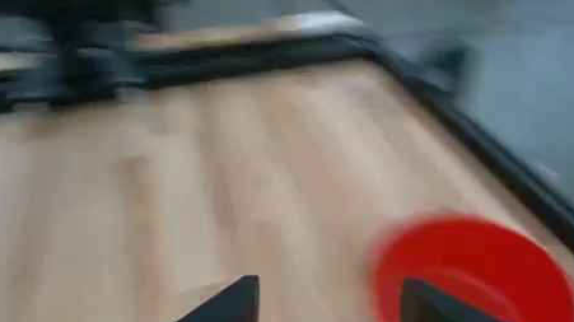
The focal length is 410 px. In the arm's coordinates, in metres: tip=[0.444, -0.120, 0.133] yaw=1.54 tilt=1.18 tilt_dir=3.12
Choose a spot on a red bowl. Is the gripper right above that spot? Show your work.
Red bowl: at (456, 251)
Spot straight below the gripper: below the picture
Error right in the picture ~ 0.093 m
Error up in the picture ~ 0.121 m
Picture right, in the arm's axes = (cos(yaw), sin(yaw)) = (cos(1.54), sin(1.54)) = (0.031, 1.000)
Picture up, in the arm's axes = (-sin(yaw), cos(yaw)) = (-1.000, 0.031)
Move = error right * picture right + error up * picture up = 0.093 * (0.031, 1.000) + 0.121 * (-1.000, 0.031) = (-0.118, 0.097) m
Goal = tip + move = (0.444, -0.120) + (-0.118, 0.097) = (0.326, -0.023) m
Distance to move = sqrt((-0.118)**2 + 0.097**2) = 0.153 m
Lined up (within 0.02 m)? 0.153 >= 0.02, so no
